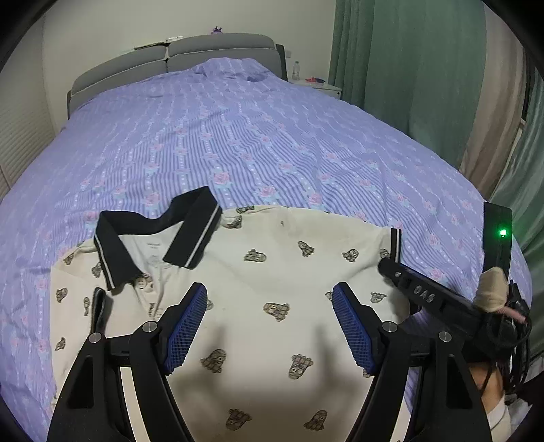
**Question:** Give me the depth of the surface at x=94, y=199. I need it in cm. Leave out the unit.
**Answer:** 23.3

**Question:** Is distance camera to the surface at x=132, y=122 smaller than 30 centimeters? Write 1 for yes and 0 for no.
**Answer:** 0

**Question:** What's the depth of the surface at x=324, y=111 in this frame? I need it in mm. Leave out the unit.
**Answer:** 530

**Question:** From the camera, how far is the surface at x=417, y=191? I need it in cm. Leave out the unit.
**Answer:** 29.2

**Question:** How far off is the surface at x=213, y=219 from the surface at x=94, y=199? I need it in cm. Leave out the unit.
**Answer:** 21.2

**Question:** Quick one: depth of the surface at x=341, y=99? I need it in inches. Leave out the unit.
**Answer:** 61.6

